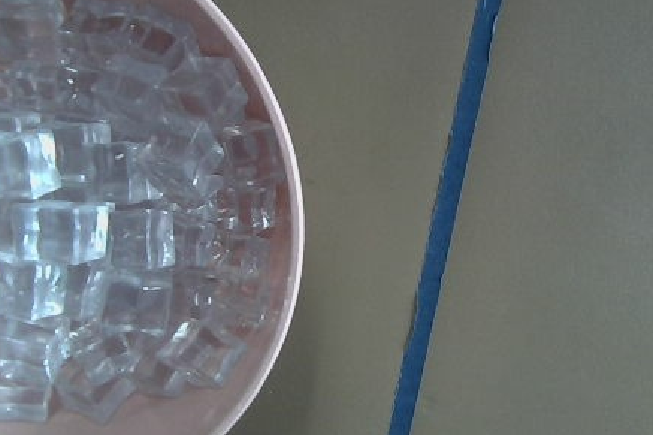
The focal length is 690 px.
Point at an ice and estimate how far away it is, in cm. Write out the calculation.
Pixel: (63, 232)
Endpoints: (13, 229), (108, 234)
Apparent size = sqrt((108 - 13)^2 + (234 - 229)^2) = 95 px
Real size ≈ 3.5 cm
Distance from the camera = focal length * real size / apparent size = 690 * 3.5 / 95 = 25.4 cm
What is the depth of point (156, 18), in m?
0.261
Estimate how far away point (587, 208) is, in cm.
30.6
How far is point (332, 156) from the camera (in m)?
0.311
